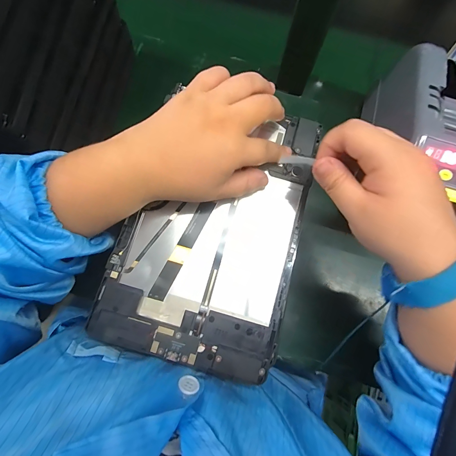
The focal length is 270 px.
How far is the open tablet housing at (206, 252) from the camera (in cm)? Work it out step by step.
Endpoints: (288, 116), (211, 375)
Physical span: about 23.7 cm
Span in the image = sqrt((288 - 211)^2 + (375 - 116)^2) = 270 px
Depth = focal length * physical span / span in the image = 270 * 23.7 / 270 = 23.7 cm
